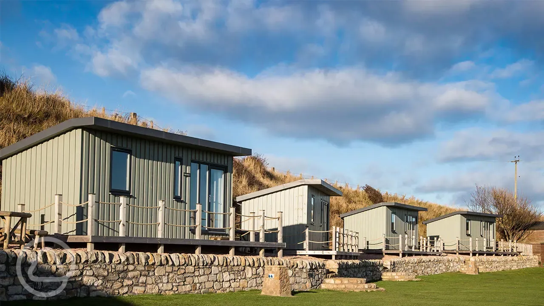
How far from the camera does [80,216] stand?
15.3 m

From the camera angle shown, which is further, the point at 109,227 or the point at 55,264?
the point at 109,227

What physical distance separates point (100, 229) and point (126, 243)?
0.91 metres

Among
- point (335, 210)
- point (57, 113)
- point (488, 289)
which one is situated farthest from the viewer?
point (335, 210)

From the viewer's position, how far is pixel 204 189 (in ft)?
62.3

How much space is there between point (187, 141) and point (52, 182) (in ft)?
13.6

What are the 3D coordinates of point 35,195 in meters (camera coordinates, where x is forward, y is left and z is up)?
(16.56, 6.84, -1.24)

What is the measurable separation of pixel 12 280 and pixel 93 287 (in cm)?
206

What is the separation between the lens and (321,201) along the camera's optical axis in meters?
27.1

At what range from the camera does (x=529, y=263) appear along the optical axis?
48.7 m

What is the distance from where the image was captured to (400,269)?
2981 centimetres

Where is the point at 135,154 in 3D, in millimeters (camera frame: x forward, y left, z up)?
(16875, 4026, -44)

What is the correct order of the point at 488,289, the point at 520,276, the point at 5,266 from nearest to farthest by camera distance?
1. the point at 5,266
2. the point at 488,289
3. the point at 520,276

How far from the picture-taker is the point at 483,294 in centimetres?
2023

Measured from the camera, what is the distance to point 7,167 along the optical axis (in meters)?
17.6

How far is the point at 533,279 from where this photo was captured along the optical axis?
105ft

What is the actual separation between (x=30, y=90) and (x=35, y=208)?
49.2 feet

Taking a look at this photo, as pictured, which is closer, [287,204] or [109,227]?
[109,227]

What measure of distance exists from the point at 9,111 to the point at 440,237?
31.6 m

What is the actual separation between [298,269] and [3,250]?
10.4 metres

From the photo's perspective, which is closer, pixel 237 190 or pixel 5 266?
pixel 5 266

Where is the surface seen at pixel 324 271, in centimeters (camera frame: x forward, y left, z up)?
(2109, -193, -437)

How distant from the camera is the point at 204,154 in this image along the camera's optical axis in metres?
19.2
